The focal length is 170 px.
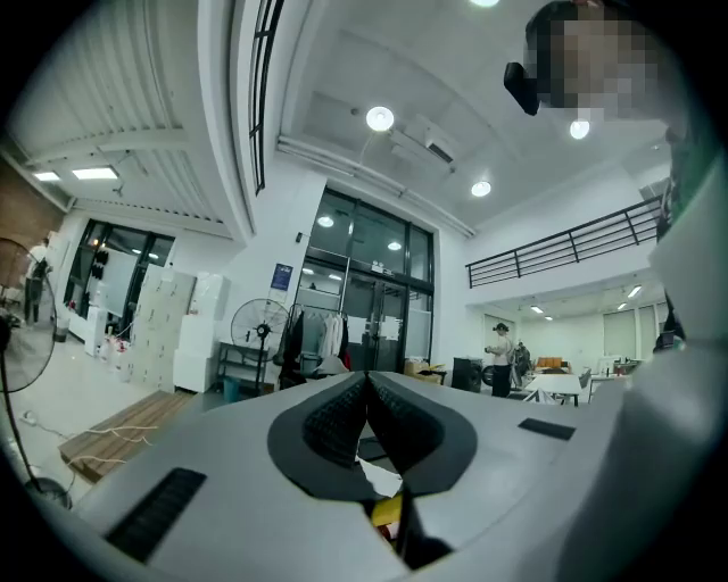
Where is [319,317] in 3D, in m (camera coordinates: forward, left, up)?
(3.233, 0.868, -0.547)

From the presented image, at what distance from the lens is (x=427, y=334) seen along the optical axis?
4.68m

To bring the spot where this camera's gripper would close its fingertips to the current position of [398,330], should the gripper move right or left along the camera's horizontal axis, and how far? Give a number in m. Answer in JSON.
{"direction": "right", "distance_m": 0.875}

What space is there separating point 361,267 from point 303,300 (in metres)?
1.53

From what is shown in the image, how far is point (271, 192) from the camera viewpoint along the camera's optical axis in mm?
3123

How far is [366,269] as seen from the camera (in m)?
4.08

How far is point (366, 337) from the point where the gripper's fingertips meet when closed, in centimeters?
390.0

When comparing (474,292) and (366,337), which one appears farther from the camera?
(474,292)

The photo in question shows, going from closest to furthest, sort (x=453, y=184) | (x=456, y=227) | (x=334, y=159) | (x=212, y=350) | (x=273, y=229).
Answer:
(x=212, y=350) < (x=273, y=229) < (x=334, y=159) < (x=453, y=184) < (x=456, y=227)

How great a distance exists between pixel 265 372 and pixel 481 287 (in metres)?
6.12

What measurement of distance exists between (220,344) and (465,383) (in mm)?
5281

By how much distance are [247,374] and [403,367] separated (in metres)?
3.41

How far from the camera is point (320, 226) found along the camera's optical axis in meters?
3.89

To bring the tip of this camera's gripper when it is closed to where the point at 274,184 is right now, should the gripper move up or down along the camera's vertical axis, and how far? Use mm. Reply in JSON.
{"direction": "up", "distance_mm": 2361}

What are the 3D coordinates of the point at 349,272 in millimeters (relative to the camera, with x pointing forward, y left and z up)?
(3934, 329, 400)

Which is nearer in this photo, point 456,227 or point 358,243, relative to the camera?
point 358,243

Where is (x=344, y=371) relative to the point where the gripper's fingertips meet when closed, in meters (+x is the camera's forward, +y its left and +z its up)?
(2.481, 0.327, -1.259)

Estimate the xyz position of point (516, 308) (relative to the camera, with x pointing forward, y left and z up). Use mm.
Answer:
(4675, -5181, -650)

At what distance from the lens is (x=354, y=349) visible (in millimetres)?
3691

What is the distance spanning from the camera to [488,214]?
5297 millimetres

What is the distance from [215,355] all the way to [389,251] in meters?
4.46

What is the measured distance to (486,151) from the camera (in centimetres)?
334.6

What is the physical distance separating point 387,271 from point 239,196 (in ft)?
11.33

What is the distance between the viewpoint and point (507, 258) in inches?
164.83

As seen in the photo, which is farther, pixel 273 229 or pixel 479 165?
pixel 479 165

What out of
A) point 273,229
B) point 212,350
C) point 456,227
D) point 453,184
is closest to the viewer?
point 212,350

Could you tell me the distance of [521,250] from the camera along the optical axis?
12.635ft
